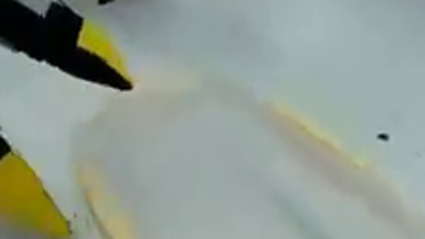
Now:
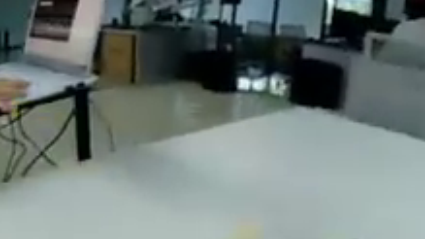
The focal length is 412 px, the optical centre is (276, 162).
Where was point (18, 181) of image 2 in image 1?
hidden
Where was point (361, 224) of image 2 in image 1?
[406, 111]
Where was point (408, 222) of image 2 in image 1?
out of view
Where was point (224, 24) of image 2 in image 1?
out of view
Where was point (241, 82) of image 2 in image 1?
out of view
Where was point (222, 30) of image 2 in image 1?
out of view
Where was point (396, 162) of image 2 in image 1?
out of view
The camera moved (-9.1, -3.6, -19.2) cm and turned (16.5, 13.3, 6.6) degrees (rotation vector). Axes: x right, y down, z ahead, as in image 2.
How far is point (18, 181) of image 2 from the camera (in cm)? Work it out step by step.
In image 1: hidden, so can't triangulate
Depth ≈ 60.0 cm
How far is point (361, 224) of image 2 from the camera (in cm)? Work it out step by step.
In image 1: (406, 111)
Lens distortion: too large to triangulate
Depth ≈ 58.4 cm
